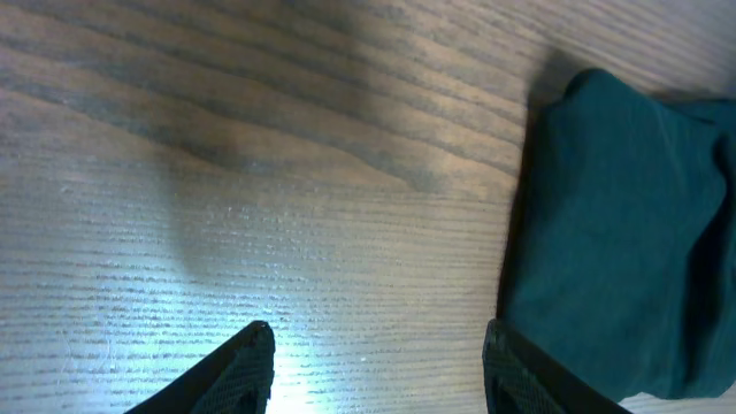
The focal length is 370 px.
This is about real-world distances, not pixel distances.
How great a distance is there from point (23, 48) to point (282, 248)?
0.109m

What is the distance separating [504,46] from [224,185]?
0.151 metres

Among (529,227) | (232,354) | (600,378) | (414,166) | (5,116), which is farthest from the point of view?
(600,378)

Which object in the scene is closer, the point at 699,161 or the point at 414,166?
the point at 414,166

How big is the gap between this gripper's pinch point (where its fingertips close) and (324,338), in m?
0.081

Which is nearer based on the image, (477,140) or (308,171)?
(308,171)

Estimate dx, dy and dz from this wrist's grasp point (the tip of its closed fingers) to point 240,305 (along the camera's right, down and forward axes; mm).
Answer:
(-53, 7, 59)

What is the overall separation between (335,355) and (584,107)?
0.183 m

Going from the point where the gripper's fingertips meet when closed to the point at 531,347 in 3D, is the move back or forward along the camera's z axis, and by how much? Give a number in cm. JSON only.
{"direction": "back", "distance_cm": 2.0}

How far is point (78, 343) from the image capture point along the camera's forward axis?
135 mm

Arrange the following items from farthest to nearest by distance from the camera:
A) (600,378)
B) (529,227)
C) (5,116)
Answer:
1. (600,378)
2. (529,227)
3. (5,116)

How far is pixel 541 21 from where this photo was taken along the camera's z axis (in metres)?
0.195

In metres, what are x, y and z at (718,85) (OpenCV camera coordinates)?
(0.240, -0.084, 0.256)

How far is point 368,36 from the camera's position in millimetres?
162

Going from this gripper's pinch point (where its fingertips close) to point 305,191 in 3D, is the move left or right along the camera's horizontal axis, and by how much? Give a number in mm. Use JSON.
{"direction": "left", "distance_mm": 27}

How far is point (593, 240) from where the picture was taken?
0.217 metres

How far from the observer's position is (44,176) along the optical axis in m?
0.126

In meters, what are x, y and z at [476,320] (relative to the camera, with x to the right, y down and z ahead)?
(0.057, 0.061, 0.200)

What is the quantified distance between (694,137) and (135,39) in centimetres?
31.6

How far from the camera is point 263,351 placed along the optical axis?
8.9 cm

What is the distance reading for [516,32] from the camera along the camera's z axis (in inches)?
7.49

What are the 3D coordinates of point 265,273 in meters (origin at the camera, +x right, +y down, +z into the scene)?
(-0.044, 0.028, 0.157)

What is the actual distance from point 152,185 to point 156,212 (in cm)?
1.0

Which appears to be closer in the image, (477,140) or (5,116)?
(5,116)

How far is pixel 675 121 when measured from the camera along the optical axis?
0.234 m

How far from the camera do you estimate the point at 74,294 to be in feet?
0.435

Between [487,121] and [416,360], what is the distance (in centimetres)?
12.7
